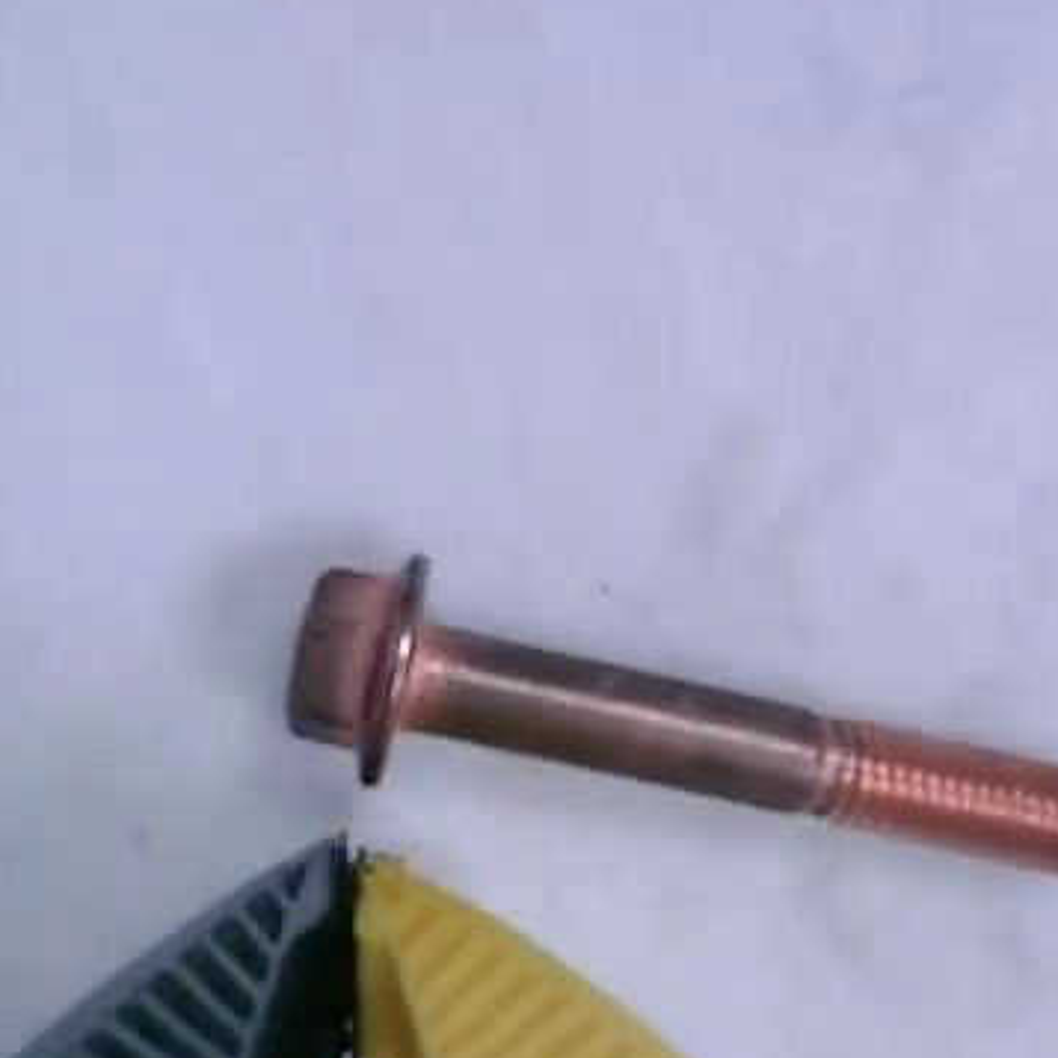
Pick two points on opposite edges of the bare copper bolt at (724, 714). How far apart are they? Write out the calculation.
Actual size ≈ 6.9 cm
Edge pixels: (294, 657), (1034, 755)
Size in pixels = sqrt((1034 - 294)^2 + (755 - 657)^2) = 746 px
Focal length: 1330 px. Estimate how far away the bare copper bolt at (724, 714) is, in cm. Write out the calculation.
Distance = focal length * actual size / size in pixels = 1330 * 6.9 / 746 = 12.3 cm
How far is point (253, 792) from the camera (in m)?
0.13
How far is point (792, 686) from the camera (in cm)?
12.4
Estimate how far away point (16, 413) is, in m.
0.12
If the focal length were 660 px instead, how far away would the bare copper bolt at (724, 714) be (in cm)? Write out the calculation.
Distance = focal length * actual size / size in pixels = 660 * 6.9 / 746 = 6.1 cm
